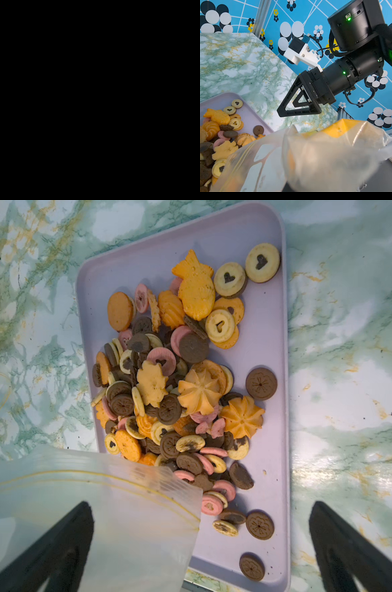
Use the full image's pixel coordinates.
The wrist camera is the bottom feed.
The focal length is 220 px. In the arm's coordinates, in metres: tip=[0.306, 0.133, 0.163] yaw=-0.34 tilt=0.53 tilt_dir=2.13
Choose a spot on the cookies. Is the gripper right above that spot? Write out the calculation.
Cookies: at (173, 385)
Spot straight below the gripper: (255, 423)
Gap right in the picture ≈ -0.085 m
Gap up in the picture ≈ 0.031 m
Picture right, in the arm's axes = (cos(yaw), sin(yaw)) = (cos(-0.34), sin(-0.34)) = (0.943, -0.333)
Picture up, in the arm's axes = (-sin(yaw), cos(yaw)) = (0.333, 0.943)
Move = gap right · picture right + gap up · picture up = -0.085 · (0.943, -0.333) + 0.031 · (0.333, 0.943) = (-0.070, 0.058) m
Goal = tip + move = (0.306, 0.133) + (-0.070, 0.058) = (0.236, 0.191) m
Distance to move = √((-0.070)² + 0.058²) = 0.091 m
Lined up (within 0.02 m)? 0.091 ≥ 0.02, so no
